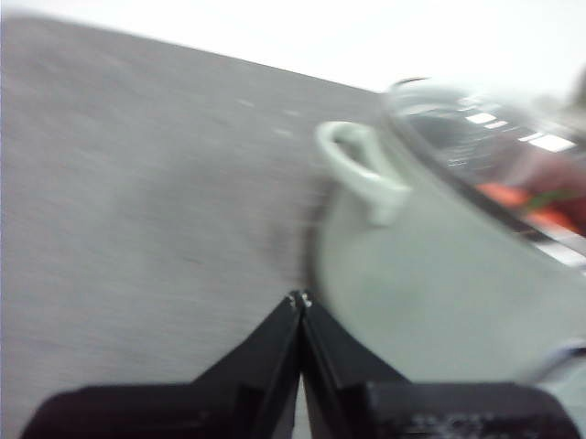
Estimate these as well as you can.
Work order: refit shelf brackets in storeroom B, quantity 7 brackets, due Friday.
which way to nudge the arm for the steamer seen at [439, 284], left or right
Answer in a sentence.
Relative to my fingers, the steamer seen at [439, 284] is on my right.

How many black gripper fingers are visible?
Two black gripper fingers are visible.

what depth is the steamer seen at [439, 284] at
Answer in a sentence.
Relative to the camera, the steamer seen at [439, 284] sits at a depth of 19.6 cm.

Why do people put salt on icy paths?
To melt the ice

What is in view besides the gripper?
A pale grey-green pot with a clear lid and orange-red items showing through it, on a grey surface.

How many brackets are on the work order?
The work order lists 7 brackets.

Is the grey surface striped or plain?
Plain

